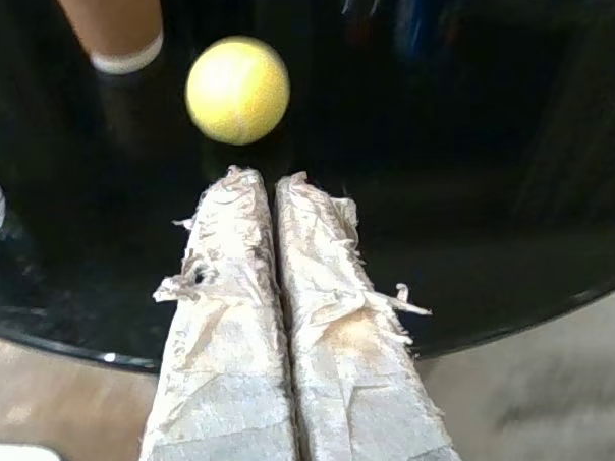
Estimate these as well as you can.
Could you estimate how far the point at column 99, row 154 is from the camera? Use cm.
Answer: Around 44.8cm
At what distance from the camera does the point at column 129, row 93 appear? Use cm.
Answer: Around 47.7cm
Is it the case that the point at column 85, row 257 is closer to the camera than the point at column 101, row 113?
Answer: Yes
How much distance lies between the point at column 550, row 165 and the point at column 99, row 154, point to point? Use cm.
Answer: Around 29.8cm
